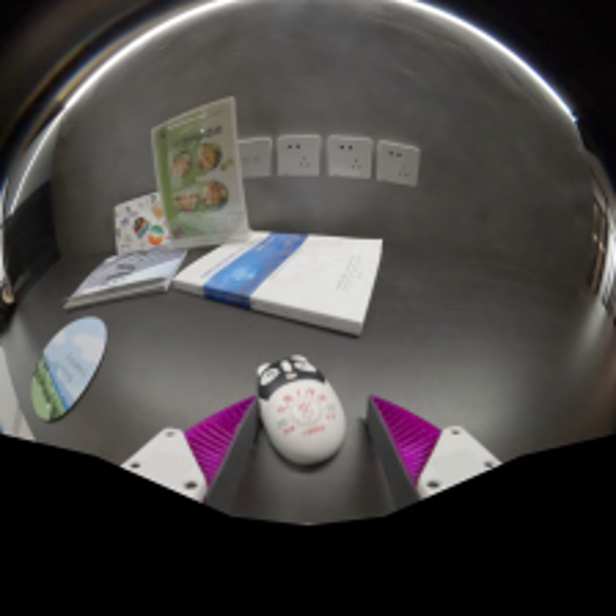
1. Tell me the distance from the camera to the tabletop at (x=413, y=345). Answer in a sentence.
From the viewpoint of this photo, the tabletop at (x=413, y=345) is 26.1 centimetres away.
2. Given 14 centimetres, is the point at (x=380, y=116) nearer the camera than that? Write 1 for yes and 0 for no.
0
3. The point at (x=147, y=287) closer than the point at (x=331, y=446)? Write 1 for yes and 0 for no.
0
